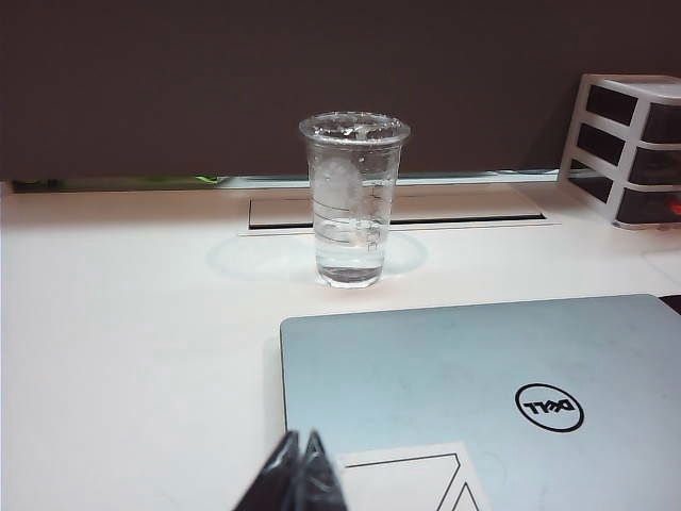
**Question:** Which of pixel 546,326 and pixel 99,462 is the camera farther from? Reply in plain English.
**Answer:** I think pixel 546,326.

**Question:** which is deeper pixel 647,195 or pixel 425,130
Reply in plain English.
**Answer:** My answer is pixel 425,130.

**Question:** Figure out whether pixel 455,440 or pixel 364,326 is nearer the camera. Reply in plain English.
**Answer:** Pixel 455,440, it seems.

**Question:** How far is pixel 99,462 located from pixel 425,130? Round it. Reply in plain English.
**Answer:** Approximately 54 cm.

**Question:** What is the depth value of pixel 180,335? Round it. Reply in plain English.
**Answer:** Its depth is about 38 cm.

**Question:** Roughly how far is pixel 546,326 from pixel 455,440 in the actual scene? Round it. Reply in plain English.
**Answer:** Approximately 15 cm.

